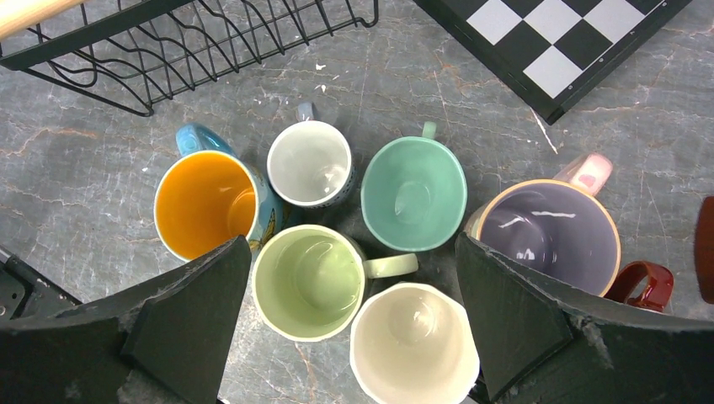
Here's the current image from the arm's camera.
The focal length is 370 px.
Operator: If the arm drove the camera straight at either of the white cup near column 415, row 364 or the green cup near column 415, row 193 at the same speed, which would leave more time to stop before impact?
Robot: the green cup
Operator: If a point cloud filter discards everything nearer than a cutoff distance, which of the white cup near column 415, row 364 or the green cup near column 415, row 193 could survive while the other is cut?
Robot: the green cup
